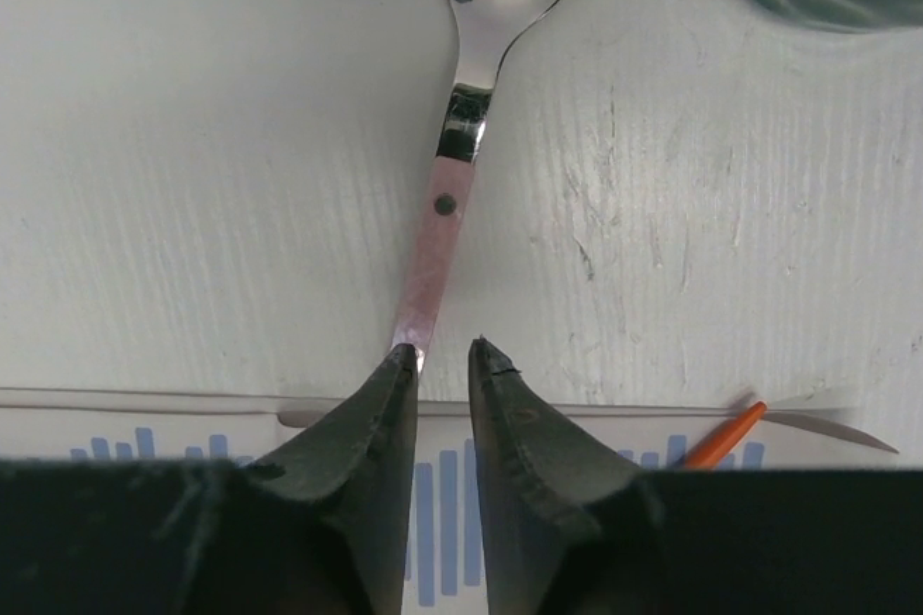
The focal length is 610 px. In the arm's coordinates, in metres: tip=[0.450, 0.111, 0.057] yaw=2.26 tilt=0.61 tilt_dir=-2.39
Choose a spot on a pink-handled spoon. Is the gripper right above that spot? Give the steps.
Pink-handled spoon: at (443, 208)
Going straight down, the gripper lands at: (451, 306)
Offset right in the image ≈ -0.002 m
Offset up in the image ≈ 0.030 m
Image right, in the arm's axes = (cos(yaw), sin(yaw)) = (cos(2.26), sin(2.26)) = (-0.636, 0.772)
Image up, in the arm's axes = (-sin(yaw), cos(yaw)) = (-0.772, -0.636)
Move = offset right × image right + offset up × image up = -0.002 × (-0.636, 0.772) + 0.030 × (-0.772, -0.636) = (-0.022, -0.021) m
Goal = tip + move = (0.450, 0.111) + (-0.022, -0.021) = (0.428, 0.090) m
Distance to move = √((-0.022)² + (-0.021)²) = 0.030 m
Lined up (within 0.02 m)? 0.030 ≥ 0.02, so no
